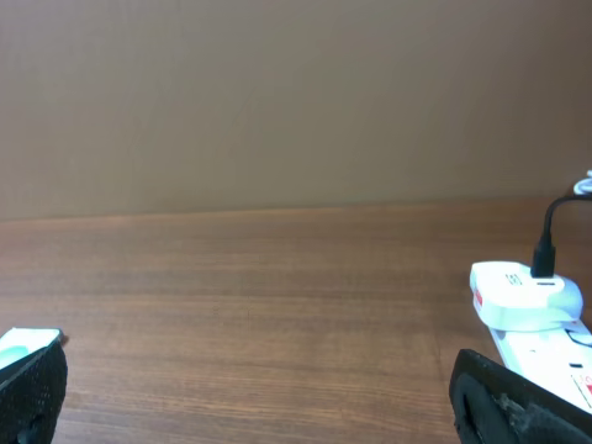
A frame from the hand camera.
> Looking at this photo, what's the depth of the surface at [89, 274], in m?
Roughly 0.500 m.
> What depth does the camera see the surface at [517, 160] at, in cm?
Roughly 57.8 cm.
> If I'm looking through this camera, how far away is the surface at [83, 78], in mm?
Roughly 574 mm.
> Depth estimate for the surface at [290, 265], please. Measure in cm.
Roughly 48.1 cm.
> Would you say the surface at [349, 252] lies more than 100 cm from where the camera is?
No.
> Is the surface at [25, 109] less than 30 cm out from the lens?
No.
